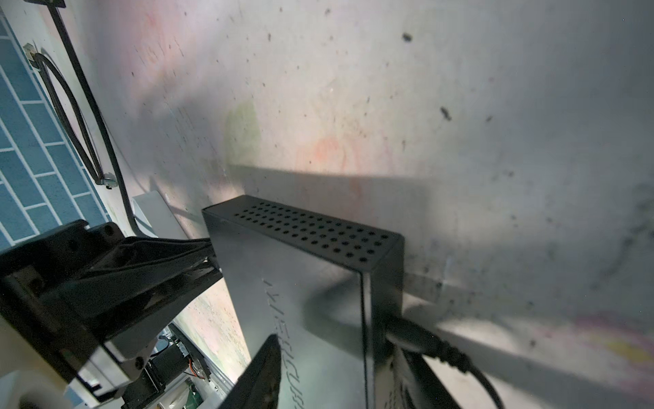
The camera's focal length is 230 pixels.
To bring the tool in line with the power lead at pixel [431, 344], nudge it right.
